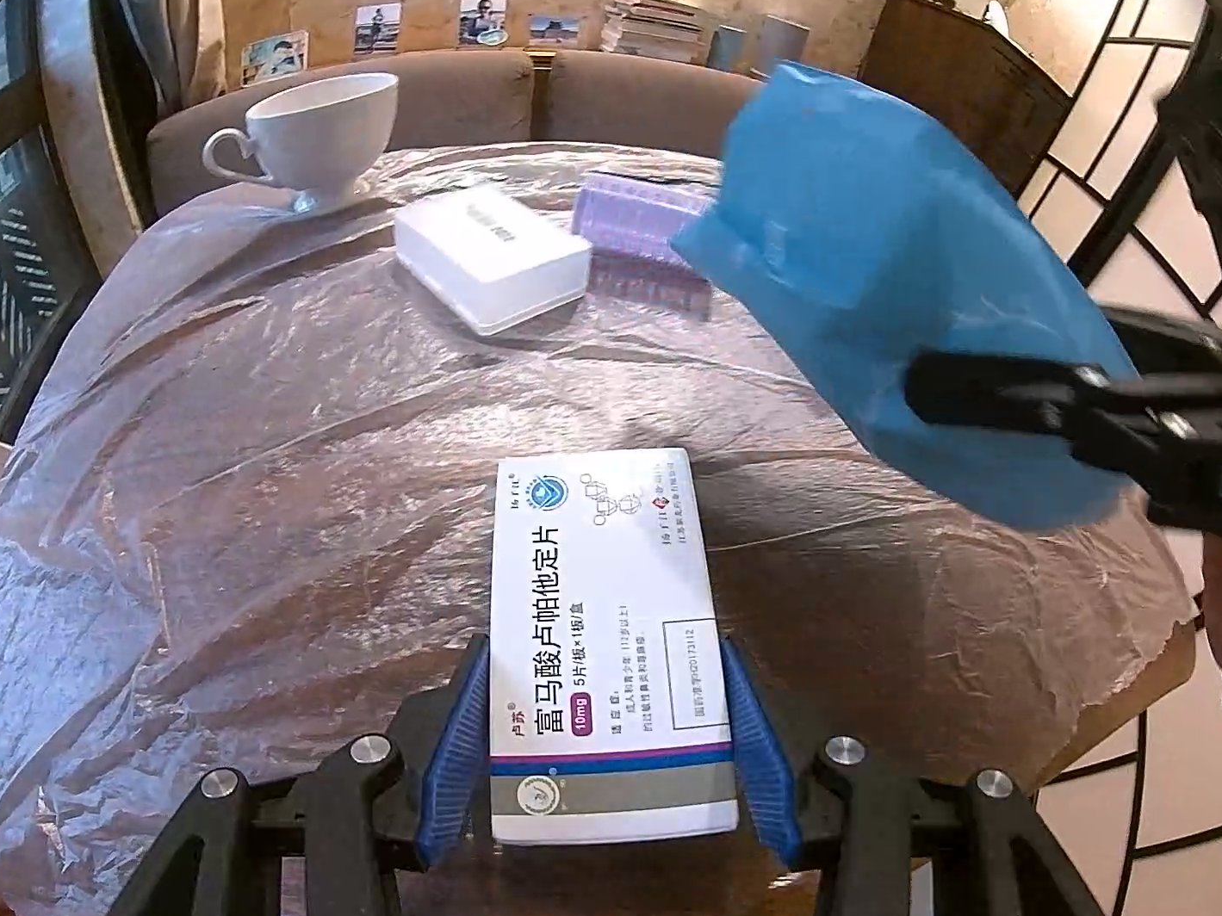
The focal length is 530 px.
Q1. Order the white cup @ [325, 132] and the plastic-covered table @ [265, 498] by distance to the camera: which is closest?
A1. The plastic-covered table.

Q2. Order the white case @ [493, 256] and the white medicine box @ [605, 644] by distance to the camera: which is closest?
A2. The white medicine box.

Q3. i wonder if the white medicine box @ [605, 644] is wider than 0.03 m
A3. Yep.

